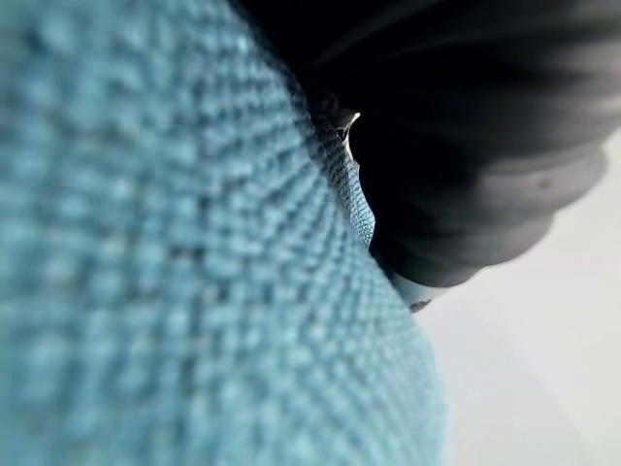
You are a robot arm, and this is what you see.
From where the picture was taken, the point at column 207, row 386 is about 3.6cm away.
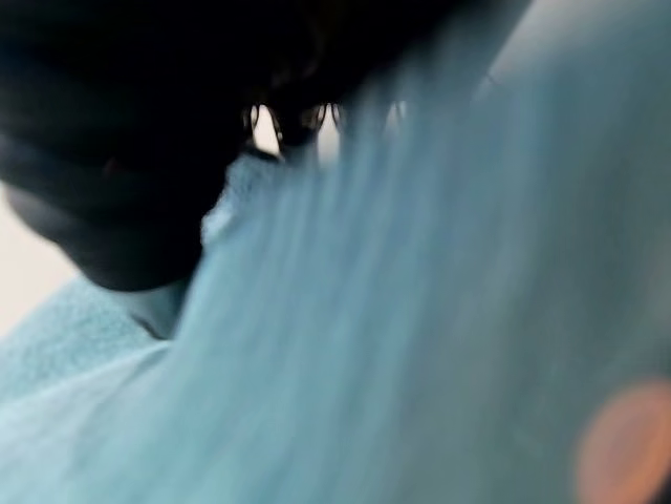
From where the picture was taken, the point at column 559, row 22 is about 12.2cm away.
